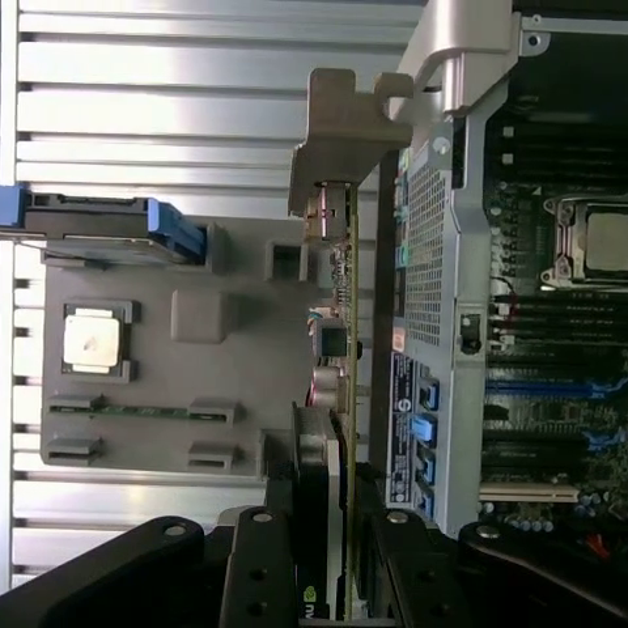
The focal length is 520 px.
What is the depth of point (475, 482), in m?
0.254
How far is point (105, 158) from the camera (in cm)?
42.0
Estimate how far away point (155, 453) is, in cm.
41.5
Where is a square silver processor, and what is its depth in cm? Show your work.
Location: (607, 241)
Edge pixels: (604, 290), (606, 196)
Span in the image = √((606 − 604)² + (290 − 196)²) = 94 px
Physical span ≈ 7.3 cm
Depth = focal length × physical span ÷ span in the image = 520 × 7.3 ÷ 94 = 40.4 cm
